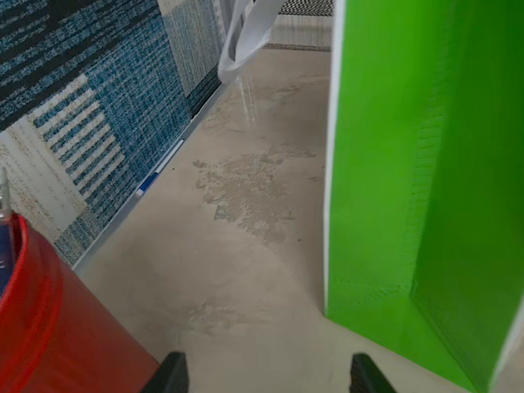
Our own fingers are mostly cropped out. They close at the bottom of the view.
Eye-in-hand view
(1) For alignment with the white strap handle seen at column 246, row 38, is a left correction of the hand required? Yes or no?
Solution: Yes
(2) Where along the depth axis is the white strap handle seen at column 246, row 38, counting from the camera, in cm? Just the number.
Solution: 17.9
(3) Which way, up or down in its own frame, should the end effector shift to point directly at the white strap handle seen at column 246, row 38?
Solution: up
